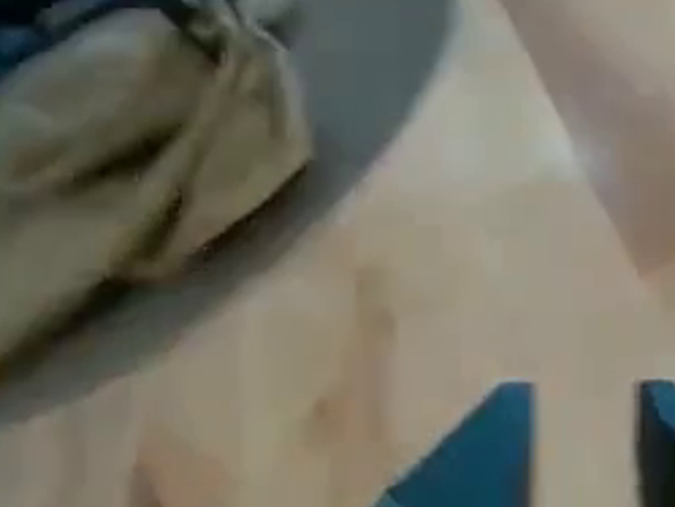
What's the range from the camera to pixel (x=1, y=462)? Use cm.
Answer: 37.4
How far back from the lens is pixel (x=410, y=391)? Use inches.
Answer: 10.6
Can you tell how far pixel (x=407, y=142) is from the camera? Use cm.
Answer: 37.6
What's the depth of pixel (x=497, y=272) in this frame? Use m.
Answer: 0.284
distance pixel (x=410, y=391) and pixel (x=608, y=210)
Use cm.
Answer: 8.6
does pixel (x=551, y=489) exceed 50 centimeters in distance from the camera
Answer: No
